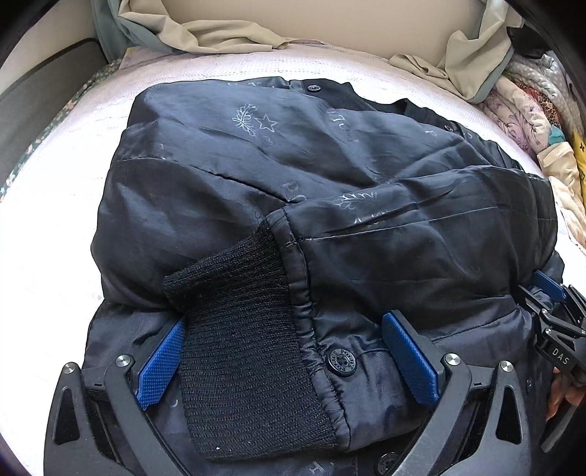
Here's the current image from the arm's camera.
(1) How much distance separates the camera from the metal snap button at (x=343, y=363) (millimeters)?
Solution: approximately 83 mm
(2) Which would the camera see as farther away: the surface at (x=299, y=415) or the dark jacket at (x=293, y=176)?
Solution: the dark jacket at (x=293, y=176)
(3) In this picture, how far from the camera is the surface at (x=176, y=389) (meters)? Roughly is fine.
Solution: approximately 0.07 m
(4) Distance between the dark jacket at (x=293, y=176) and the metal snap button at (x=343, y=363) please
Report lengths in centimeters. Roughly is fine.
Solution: approximately 9 cm
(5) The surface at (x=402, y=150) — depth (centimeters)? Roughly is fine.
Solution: approximately 12 cm
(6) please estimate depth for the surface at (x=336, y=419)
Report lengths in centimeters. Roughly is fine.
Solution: approximately 7 cm
